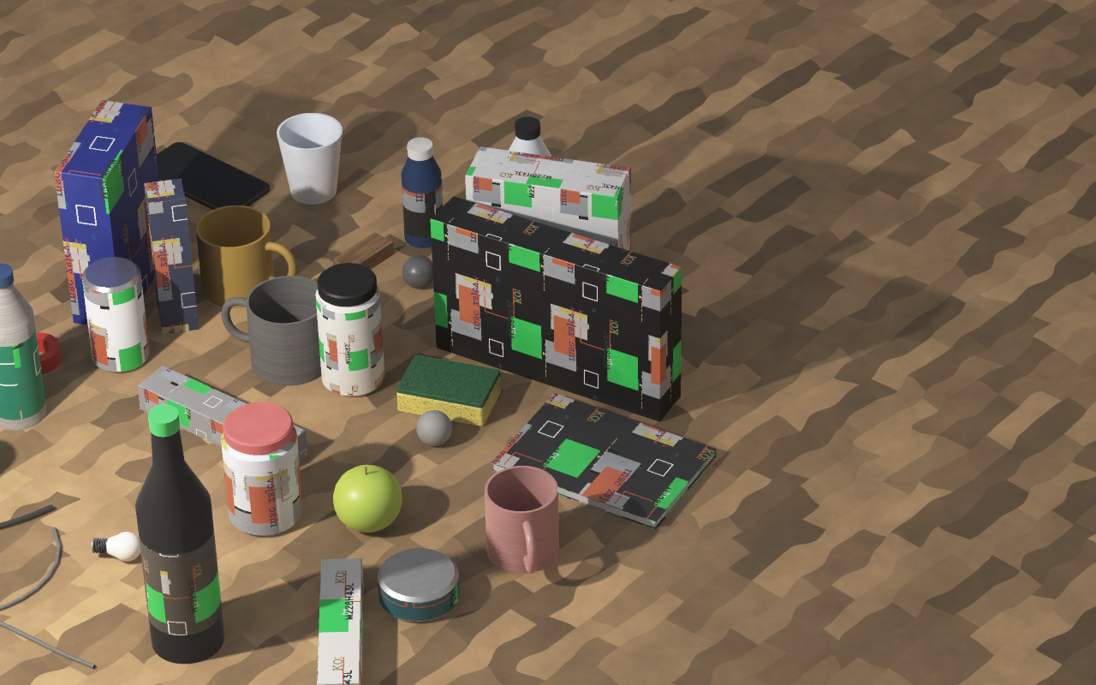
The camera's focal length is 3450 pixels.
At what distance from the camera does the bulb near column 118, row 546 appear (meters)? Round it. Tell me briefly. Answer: About 3.7m.
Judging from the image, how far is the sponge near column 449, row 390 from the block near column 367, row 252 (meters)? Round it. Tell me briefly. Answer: The distance is about 0.3m.
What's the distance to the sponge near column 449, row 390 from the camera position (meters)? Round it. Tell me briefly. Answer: Looks like 3.9m.
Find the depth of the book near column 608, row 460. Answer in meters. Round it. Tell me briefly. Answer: 3.8m from the camera.
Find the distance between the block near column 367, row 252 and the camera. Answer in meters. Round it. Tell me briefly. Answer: 4.1m, roughly.
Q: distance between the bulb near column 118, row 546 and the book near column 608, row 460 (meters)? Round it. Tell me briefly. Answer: It comes to 0.5m.
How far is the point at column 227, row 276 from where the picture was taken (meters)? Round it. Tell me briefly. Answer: I'd estimate 4.0m.
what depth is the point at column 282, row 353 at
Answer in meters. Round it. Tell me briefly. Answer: Depth: 3.9m.
